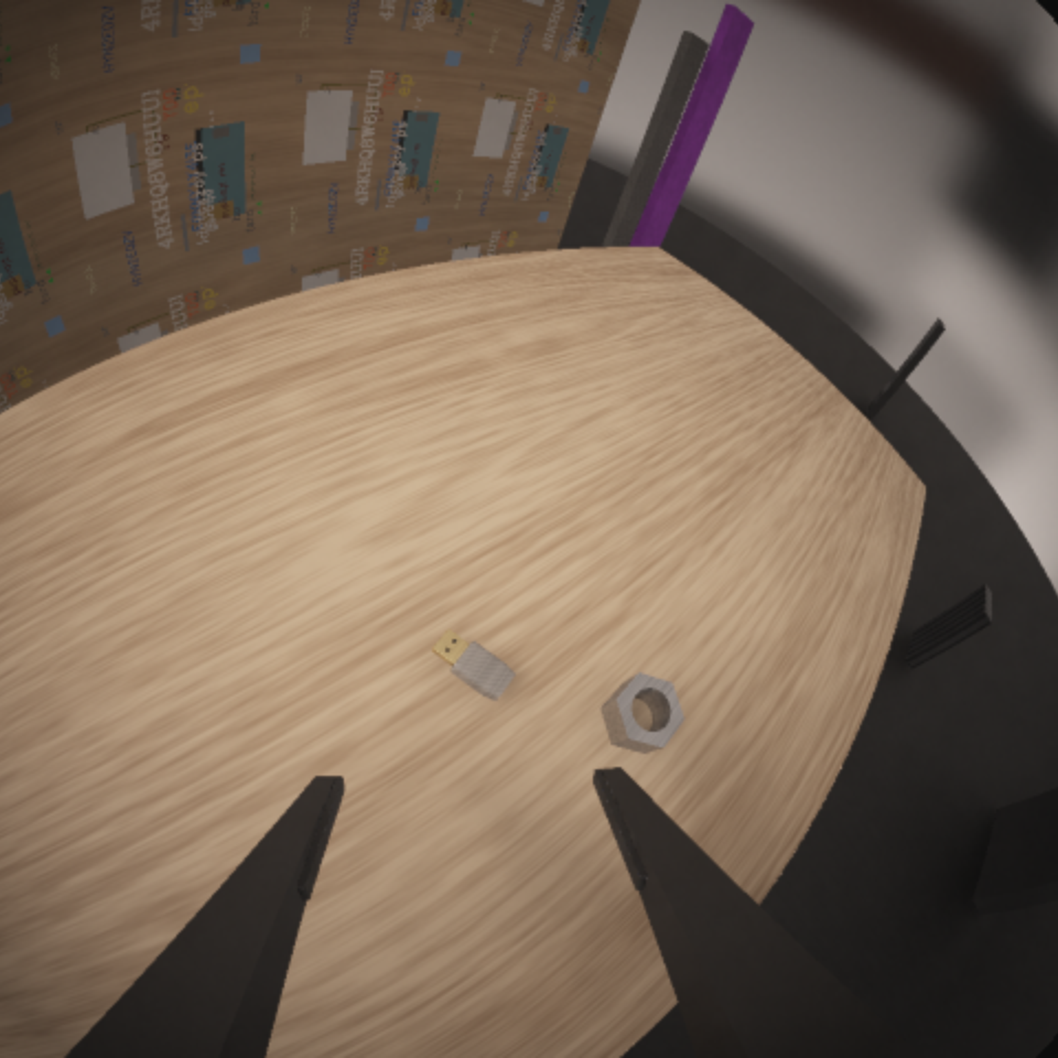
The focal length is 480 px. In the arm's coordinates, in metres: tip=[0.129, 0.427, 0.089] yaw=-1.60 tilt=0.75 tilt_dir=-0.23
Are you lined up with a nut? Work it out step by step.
Nut: pixel (657, 706)
Where the gripper would land if lowered vertically: (433, 794)
Offset right in the image ~ 0.105 m
Offset up in the image ~ 0.034 m
Image right, in the arm's axes = (cos(yaw), sin(yaw)) = (cos(-1.60), sin(-1.60)) = (-0.029, -1.000)
Image up, in the arm's axes = (-sin(yaw), cos(yaw)) = (1.000, -0.029)
Move = offset right * image right + offset up * image up = 0.105 * (-0.029, -1.000) + 0.034 * (1.000, -0.029) = (0.031, -0.106) m
Goal = tip + move = (0.129, 0.427) + (0.031, -0.106) = (0.160, 0.321) m
Length of the move = sqrt(0.031**2 + (-0.106)**2) = 0.110 m
Lined up (within 0.02 m)? 0.110 >= 0.02, so no
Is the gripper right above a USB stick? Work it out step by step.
USB stick: pixel (474, 664)
Where the gripper would land if lowered vertically: (433, 794)
Offset right in the image ~ 0.016 m
Offset up in the image ~ 0.055 m
Image right, in the arm's axes = (cos(yaw), sin(yaw)) = (cos(-1.60), sin(-1.60)) = (-0.029, -1.000)
Image up, in the arm's axes = (-sin(yaw), cos(yaw)) = (1.000, -0.029)
Move = offset right * image right + offset up * image up = 0.016 * (-0.029, -1.000) + 0.055 * (1.000, -0.029) = (0.055, -0.018) m
Goal = tip + move = (0.129, 0.427) + (0.055, -0.018) = (0.184, 0.409) m
Length of the move = sqrt(0.055**2 + (-0.018)**2) = 0.058 m
Lined up (within 0.02 m)? 0.058 >= 0.02, so no
